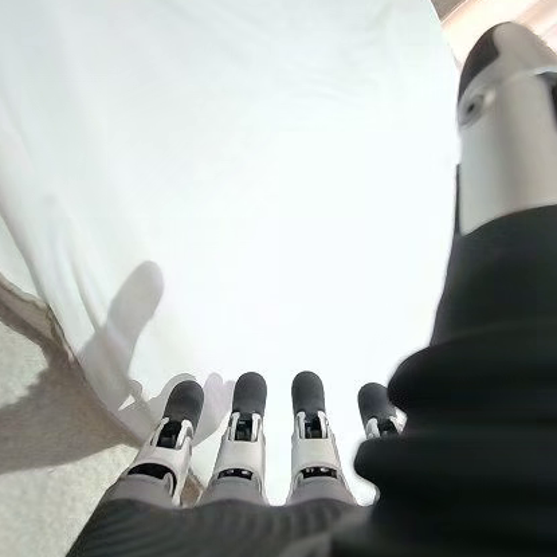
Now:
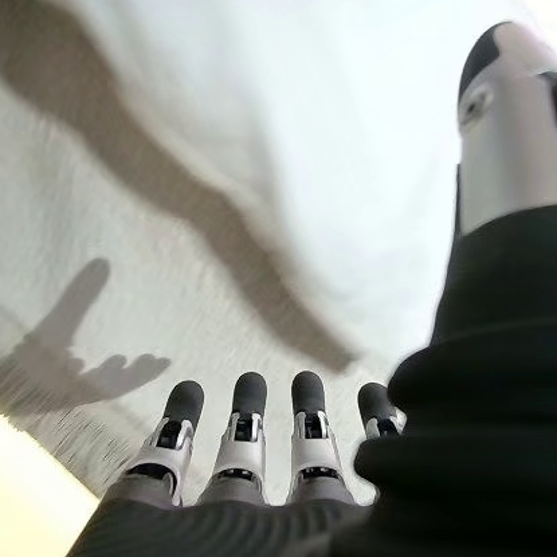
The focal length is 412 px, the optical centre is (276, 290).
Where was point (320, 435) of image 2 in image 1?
on the gripper
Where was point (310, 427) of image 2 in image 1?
on the gripper
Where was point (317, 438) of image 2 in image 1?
on the gripper
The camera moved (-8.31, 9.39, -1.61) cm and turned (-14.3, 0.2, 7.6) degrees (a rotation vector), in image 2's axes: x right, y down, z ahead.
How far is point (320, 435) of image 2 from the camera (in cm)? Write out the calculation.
In image 1: it moves with the camera, so can't triangulate
Depth by eye ~ 13.7 cm
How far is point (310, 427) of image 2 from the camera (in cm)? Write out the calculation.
In image 1: it moves with the camera, so can't triangulate
Depth by eye ~ 14.0 cm
